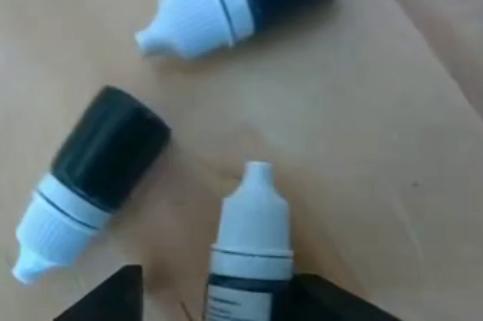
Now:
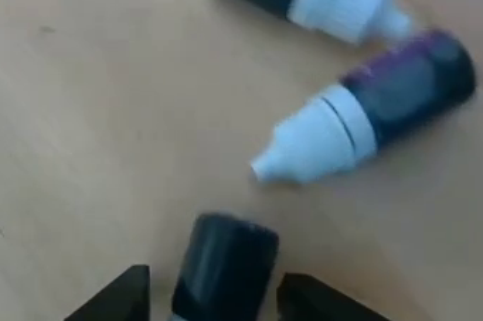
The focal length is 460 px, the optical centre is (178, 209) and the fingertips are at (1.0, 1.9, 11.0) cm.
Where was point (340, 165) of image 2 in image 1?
[220, 39]
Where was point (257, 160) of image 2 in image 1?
[142, 31]
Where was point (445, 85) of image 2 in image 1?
out of view
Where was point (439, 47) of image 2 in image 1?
out of view
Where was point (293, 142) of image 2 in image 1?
[178, 13]
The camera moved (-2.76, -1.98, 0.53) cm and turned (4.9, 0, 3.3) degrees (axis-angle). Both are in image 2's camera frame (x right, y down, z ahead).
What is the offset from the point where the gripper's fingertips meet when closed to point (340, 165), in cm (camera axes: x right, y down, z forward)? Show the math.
Match in image 1: (220, 39)
Lens distortion: small
With the camera's turn undone = (220, 39) rotated by (-4.9, 0, -3.3) degrees = (210, 80)
Disparity in x = 210 - 340 = -130 px
Pixels from centre = 210 - 178 = 32 px
Depth = (focal length * move right - pixels from centre * move ahead) / disparity = (460 * (-2.76) - 32 * 0.53) / (-130) = (-1269.6 - 16.96) / (-130) = -1286.56 / (-130) = 9.9 cm
Right of the camera = (x - centre x) * depth / focal length = (340 - 178) * 9.9 / 460 = 3.5 cm
Down from the camera = (y - centre y) * depth / focal length = (165 - 209) * 9.9 / 460 = -0.9 cm
From the fingertips = (right, down, depth) - fingertips = (3.5, -0.9, 9.9) - (1.0, 1.9, 11.0) = (2.5, -2.8, -1.1) cm
If I closed now, would that point be between the fingertips? no
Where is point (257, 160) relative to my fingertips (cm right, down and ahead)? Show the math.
Match in image 1: (142, 31)
Lens distortion: small
With the camera's turn undone = (142, 31) rotated by (-4.9, 0, -3.3) degrees = (134, 77)
Disparity in x = 134 - 257 = -123 px
Pixels from centre = 134 - 178 = -44 px
Depth = (focal length * move right - pixels from centre * move ahead) / disparity = (460 * (-2.76) - (-44) * 0.53) / (-123) = (-1269.6 - (-23.32)) / (-123) = -1246.28 / (-123) = 10.1 cm
Right of the camera = (x - centre x) * depth / focal length = (257 - 178) * 10.1 / 460 = 1.7 cm
Down from the camera = (y - centre y) * depth / focal length = (160 - 209) * 10.1 / 460 = -1.1 cm
From the fingertips = (right, down, depth) - fingertips = (1.7, -1.1, 10.1) - (1.0, 1.9, 11.0) = (0.7, -3.0, -0.9) cm
If I closed now, would that point be between the fingertips? no
